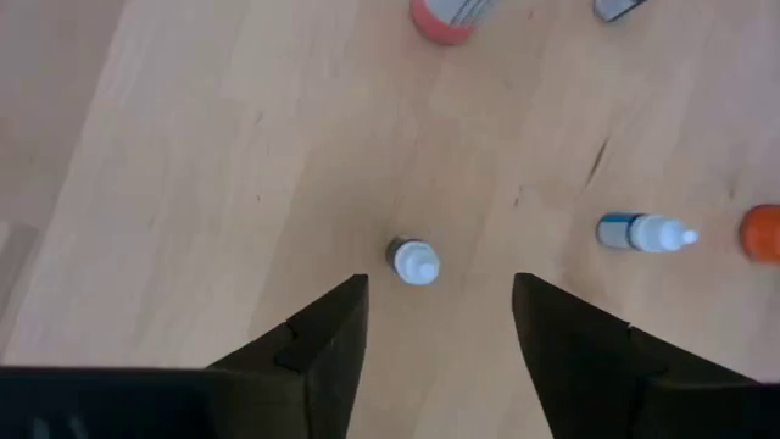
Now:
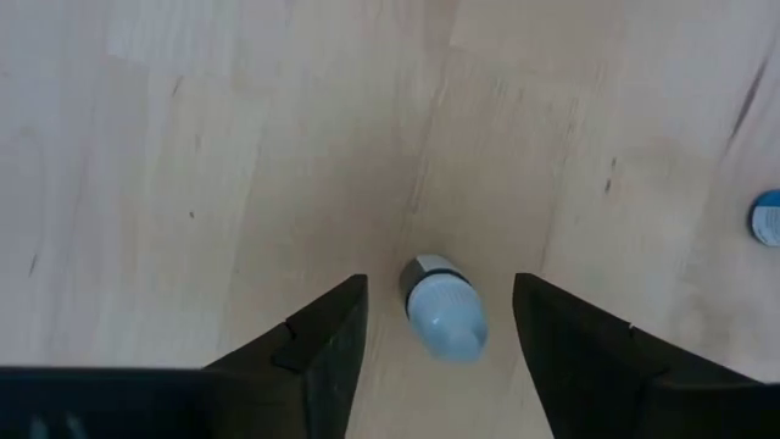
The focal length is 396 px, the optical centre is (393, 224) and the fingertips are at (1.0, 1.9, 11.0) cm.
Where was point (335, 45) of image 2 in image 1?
[357, 102]
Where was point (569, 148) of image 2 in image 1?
[494, 177]
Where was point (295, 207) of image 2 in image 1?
[323, 204]
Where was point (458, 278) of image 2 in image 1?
[426, 244]
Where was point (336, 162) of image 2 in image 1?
[351, 176]
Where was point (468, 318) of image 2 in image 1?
[432, 269]
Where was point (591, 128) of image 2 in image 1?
[508, 166]
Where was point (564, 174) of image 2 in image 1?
[491, 194]
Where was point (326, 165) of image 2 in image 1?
[343, 177]
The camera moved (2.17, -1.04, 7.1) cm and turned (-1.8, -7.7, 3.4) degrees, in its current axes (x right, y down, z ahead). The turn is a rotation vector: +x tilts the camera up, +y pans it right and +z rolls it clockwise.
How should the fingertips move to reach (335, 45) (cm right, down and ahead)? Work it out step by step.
Match in image 1: (357, 102)
Lens distortion: small
With the camera's turn undone = (357, 102) rotated by (1.8, 7.7, -3.4) degrees = (403, 90)
Parallax in x = 403 - 335 = 68 px
Pixels from centre = 403 - 393 = 10 px
Depth = (focal length * move right - pixels from centre * move ahead) / parallax = (396 * 2.17 - 10 * 7.1) / 68 = (859.32 - 71) / 68 = 788.32 / 68 = 11.6 cm
Right of the camera = (x - centre x) * depth / focal length = (335 - 393) * 11.6 / 396 = -1.7 cm
Down from the camera = (y - centre y) * depth / focal length = (45 - 224) * 11.6 / 396 = -5.2 cm
From the fingertips = (right, down, depth) - fingertips = (-1.7, -5.2, 11.6) - (1.0, 1.9, 11.0) = (-2.7, -7.1, 0.6) cm
Between the fingers? no
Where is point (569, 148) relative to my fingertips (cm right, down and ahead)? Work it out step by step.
Match in image 1: (494, 177)
Lens distortion: small
With the camera's turn undone = (494, 177) rotated by (1.8, 7.7, -3.4) degrees = (550, 154)
Parallax in x = 550 - 569 = -19 px
Pixels from centre = 550 - 393 = 157 px
Depth = (focal length * move right - pixels from centre * move ahead) / parallax = (396 * 2.17 - 157 * 7.1) / (-19) = (859.32 - 1114.7) / (-19) = -255.38 / (-19) = 13.4 cm
Right of the camera = (x - centre x) * depth / focal length = (569 - 393) * 13.4 / 396 = 6.0 cm
Down from the camera = (y - centre y) * depth / focal length = (148 - 224) * 13.4 / 396 = -2.6 cm
From the fingertips = (right, down, depth) - fingertips = (6.0, -2.6, 13.4) - (1.0, 1.9, 11.0) = (5.0, -4.5, 2.4) cm
Between the fingers? no
